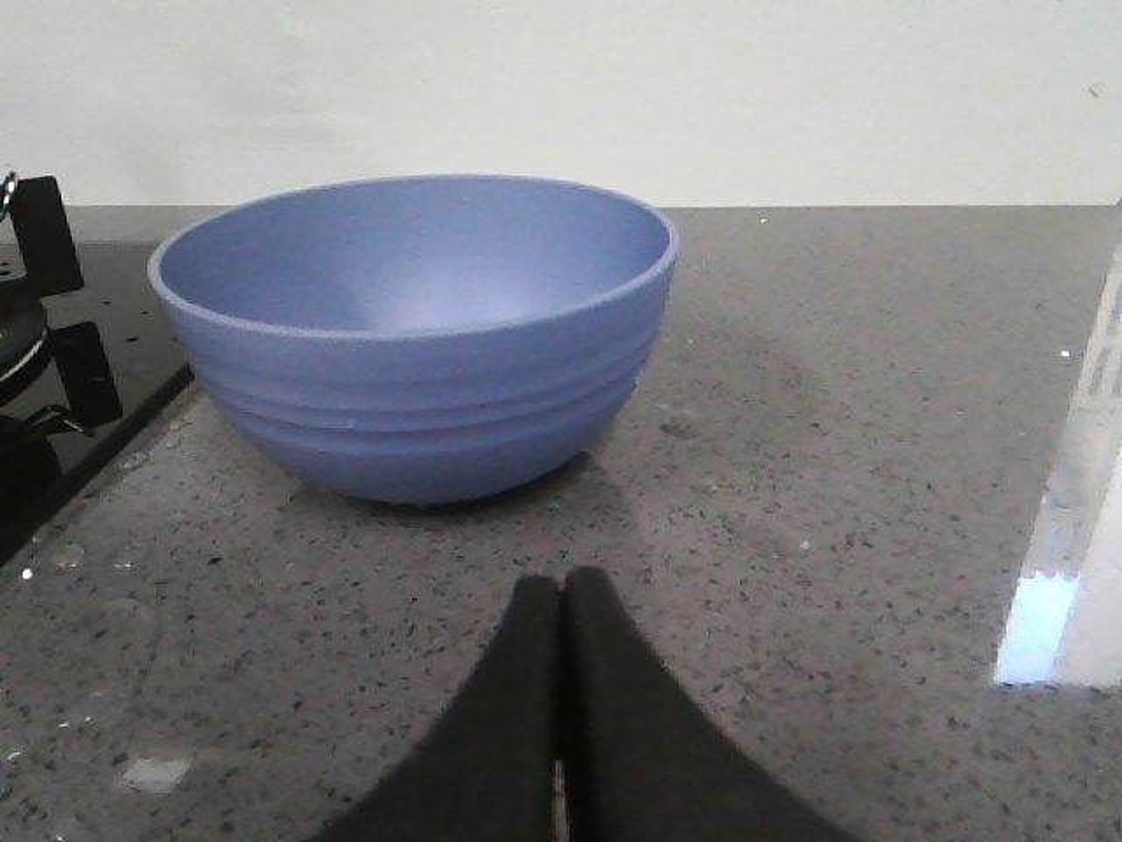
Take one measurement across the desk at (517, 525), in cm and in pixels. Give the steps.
Physical size ≈ 27.8 cm
Endpoints: (71, 525), (1029, 525)
Apparent size = 1029 - 71 = 958 px
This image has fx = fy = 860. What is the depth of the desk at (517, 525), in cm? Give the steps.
Distance = focal length · physical size / apparent size = 860 · 27.8 / 958 = 25.0 cm
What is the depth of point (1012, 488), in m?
0.264
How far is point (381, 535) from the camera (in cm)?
24.6
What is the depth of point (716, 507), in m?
0.256
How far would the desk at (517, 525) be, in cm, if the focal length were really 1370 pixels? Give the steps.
Distance = focal length · physical size / apparent size = 1370 · 27.8 / 958 = 39.8 cm
